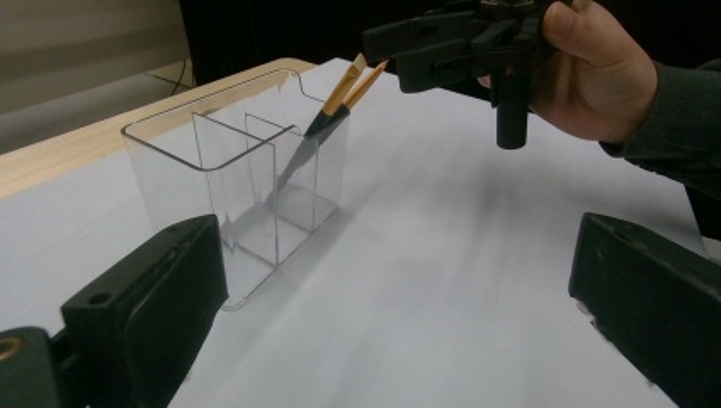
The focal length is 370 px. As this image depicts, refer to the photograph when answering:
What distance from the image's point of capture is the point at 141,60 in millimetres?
1275

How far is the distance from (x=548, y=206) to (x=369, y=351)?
0.762ft

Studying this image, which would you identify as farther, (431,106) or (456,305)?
(431,106)

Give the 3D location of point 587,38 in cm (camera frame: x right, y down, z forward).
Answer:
(14.0, -10.1, 22.4)

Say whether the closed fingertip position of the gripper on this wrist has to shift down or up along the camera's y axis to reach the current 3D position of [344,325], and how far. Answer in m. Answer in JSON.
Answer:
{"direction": "down", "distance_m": 0.066}

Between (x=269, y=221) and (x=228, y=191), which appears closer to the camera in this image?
(x=228, y=191)

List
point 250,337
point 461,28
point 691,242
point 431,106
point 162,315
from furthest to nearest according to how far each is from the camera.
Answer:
point 431,106 → point 691,242 → point 461,28 → point 250,337 → point 162,315

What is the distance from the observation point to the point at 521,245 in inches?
11.60

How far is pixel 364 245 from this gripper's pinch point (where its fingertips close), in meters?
0.164

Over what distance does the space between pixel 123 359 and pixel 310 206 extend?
196 mm

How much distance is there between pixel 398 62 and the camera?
8.13 inches

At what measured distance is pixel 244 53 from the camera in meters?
1.304

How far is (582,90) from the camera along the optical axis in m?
0.260

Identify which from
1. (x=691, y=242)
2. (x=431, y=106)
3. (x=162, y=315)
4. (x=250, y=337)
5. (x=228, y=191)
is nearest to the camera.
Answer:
(x=162, y=315)

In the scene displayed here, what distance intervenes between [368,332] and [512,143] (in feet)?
0.637

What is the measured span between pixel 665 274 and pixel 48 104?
5.668ft

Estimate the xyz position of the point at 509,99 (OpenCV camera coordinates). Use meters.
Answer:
(0.115, -0.079, 0.280)

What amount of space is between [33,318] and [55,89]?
4.202 feet

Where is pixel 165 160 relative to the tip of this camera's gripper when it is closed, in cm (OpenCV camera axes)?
(-9.7, -2.6, 5.1)

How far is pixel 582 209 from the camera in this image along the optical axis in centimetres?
34.5

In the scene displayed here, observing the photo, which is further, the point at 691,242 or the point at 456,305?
the point at 691,242

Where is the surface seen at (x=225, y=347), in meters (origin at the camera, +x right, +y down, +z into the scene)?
(-0.073, 0.079, 0.200)

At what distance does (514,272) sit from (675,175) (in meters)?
0.154

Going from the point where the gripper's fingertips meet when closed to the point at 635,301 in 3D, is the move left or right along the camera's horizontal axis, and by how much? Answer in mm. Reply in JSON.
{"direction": "right", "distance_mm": 41}

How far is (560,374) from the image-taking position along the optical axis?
209 millimetres

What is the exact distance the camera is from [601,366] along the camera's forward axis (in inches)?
8.54

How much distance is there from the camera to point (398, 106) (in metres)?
0.482
